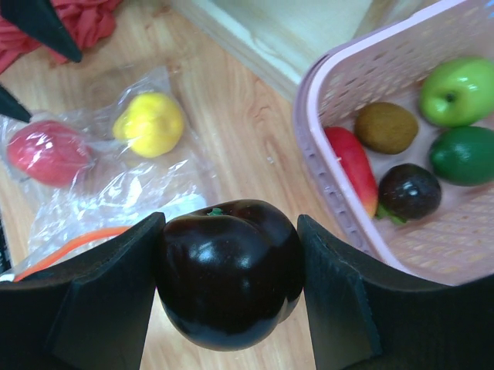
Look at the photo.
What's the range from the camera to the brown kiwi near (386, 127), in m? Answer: 0.338 m or so.
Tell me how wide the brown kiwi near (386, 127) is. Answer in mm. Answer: Around 69 mm, I'd say.
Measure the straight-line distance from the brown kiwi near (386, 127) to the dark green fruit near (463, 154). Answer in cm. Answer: About 8.3 cm, straight-line.
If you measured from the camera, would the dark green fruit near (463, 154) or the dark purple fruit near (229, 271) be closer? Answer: Should be the dark purple fruit.
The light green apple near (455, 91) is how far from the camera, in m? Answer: I'd estimate 0.325 m.
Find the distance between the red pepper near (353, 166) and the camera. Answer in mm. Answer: Approximately 328 mm.
